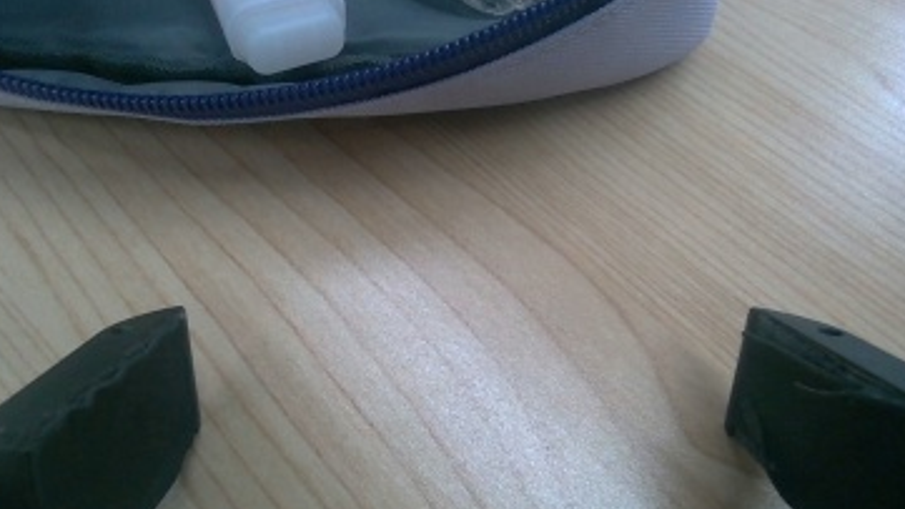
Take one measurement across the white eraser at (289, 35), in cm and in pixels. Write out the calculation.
Real size ≈ 2.4 cm
Edges: (226, 35), (344, 35)
Size in the image = 344 − 226 = 118 px
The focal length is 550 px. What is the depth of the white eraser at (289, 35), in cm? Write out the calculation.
Distance = focal length × real size / size in the image = 550 × 2.4 / 118 = 11.2 cm
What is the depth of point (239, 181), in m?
0.120
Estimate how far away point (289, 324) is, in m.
0.104
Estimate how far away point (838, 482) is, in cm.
7.0
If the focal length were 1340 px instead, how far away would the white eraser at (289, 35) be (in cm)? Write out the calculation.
Distance = focal length × real size / size in the image = 1340 × 2.4 / 118 = 27.3 cm
